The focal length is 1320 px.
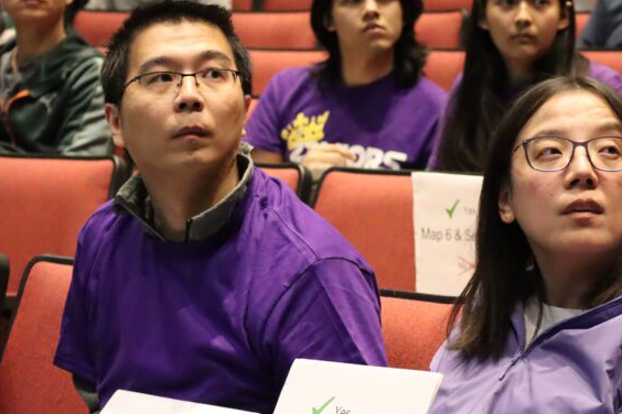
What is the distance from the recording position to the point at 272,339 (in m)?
1.83

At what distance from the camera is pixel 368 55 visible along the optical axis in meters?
3.35

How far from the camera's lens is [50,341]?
2352 mm

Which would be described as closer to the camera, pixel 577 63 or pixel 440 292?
pixel 440 292

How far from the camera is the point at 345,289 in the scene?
72.0 inches

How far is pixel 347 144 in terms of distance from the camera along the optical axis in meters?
3.23

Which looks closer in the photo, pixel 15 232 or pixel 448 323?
pixel 448 323

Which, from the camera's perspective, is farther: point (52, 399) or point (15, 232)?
point (15, 232)

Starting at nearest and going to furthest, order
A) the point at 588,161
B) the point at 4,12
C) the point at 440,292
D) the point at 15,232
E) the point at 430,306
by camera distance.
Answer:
the point at 588,161, the point at 430,306, the point at 440,292, the point at 15,232, the point at 4,12

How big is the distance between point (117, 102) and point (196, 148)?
8.2 inches

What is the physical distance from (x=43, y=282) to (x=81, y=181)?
578 mm

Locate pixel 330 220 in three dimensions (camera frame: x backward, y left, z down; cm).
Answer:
(-269, -4, 3)

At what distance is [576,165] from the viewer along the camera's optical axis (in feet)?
5.50

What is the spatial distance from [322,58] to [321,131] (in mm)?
823

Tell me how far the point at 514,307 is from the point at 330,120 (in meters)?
1.59

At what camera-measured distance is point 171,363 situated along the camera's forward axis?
1.90 m

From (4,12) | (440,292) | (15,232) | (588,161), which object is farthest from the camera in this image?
(4,12)

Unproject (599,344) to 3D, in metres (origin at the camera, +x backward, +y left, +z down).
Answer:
(-1.58, -0.35, 0.17)

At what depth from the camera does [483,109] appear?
9.79ft

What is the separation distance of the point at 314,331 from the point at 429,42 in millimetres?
3032

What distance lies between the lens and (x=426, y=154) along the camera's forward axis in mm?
3190

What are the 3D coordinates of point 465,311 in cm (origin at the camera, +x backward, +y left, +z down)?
(-179, -21, 14)

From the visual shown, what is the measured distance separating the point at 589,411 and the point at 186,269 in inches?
25.8
